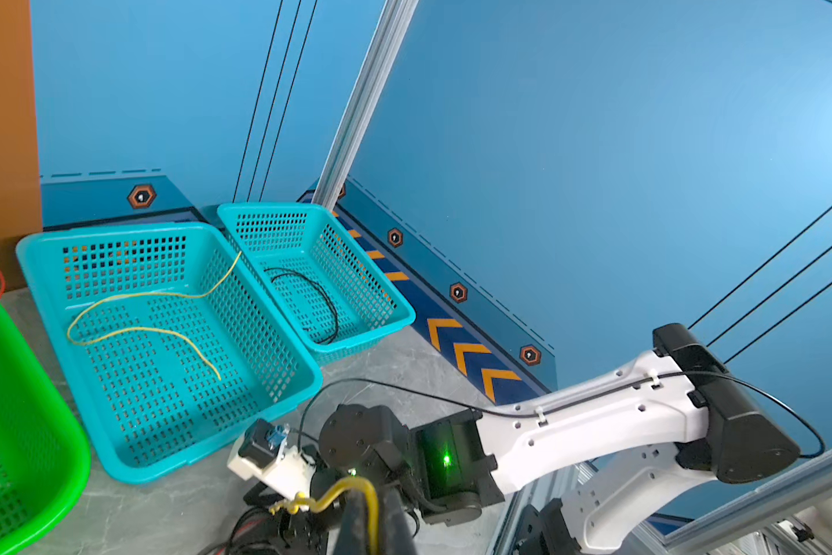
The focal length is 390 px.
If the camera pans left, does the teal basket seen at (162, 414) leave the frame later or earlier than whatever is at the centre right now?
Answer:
later
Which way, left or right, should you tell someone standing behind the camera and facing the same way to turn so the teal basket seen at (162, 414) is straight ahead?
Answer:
left
